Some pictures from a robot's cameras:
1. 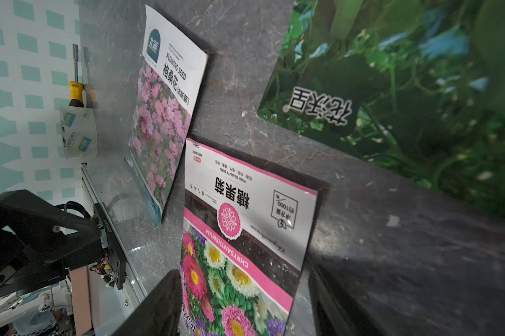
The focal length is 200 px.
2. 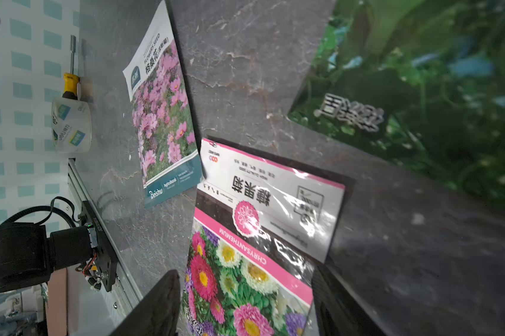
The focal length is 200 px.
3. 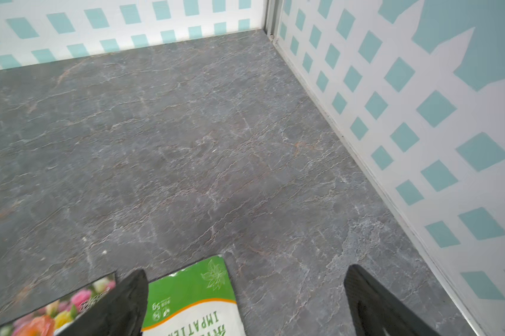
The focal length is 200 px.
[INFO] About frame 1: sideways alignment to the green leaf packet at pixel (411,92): right by 5.5cm
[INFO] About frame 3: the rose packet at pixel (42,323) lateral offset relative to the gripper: left by 19.7cm
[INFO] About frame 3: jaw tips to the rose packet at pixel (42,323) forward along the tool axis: 4.7cm
